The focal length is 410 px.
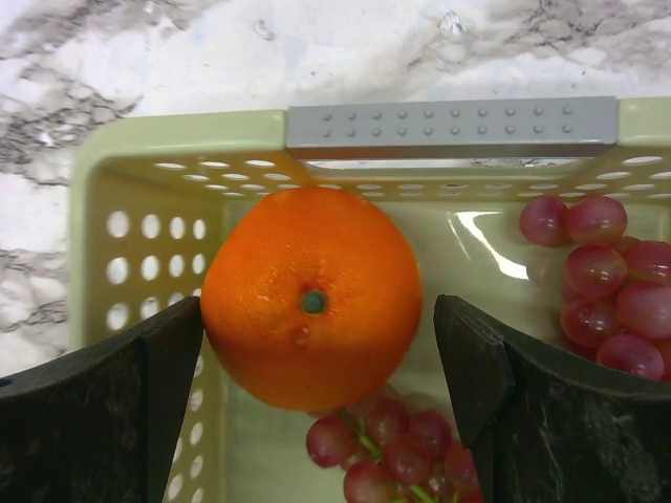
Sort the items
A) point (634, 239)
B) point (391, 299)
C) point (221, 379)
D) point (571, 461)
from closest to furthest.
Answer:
1. point (571, 461)
2. point (391, 299)
3. point (634, 239)
4. point (221, 379)

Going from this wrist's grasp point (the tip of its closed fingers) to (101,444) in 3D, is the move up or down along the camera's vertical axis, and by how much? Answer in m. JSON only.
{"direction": "down", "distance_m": 0.020}

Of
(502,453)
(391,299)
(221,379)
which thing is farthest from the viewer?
(221,379)

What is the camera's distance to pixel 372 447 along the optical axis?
164 millimetres

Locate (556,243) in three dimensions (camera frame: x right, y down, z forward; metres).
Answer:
(0.084, -0.004, 0.158)

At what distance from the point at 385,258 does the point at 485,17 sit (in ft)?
0.41

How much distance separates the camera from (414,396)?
0.18 meters

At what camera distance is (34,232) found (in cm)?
21.6

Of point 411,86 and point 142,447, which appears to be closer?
point 142,447

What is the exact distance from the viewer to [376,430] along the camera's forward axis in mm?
165

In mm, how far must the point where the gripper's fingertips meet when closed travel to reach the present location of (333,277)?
34

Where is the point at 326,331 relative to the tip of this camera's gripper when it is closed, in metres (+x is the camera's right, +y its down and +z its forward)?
(0.004, 0.004, -0.032)

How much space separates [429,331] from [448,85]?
0.352ft

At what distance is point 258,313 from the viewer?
0.386 feet

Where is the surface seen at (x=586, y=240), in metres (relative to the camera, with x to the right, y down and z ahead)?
(0.086, -0.004, 0.141)

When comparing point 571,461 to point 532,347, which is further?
point 532,347

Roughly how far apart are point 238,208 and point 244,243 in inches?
2.90

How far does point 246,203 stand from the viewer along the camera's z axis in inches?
7.54

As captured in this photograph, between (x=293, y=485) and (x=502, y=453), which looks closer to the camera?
(x=502, y=453)

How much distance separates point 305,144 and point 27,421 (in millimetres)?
79

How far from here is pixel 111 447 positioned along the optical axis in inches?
3.39

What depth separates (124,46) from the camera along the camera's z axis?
20.4cm

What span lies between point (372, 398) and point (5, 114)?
23.8 cm

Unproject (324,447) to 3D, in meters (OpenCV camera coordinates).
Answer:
(-0.005, 0.075, 0.159)

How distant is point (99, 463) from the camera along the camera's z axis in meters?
0.08

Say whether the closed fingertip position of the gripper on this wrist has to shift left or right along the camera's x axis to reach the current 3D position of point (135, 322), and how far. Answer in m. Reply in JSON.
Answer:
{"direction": "left", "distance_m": 0.062}

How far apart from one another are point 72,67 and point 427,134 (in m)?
0.20
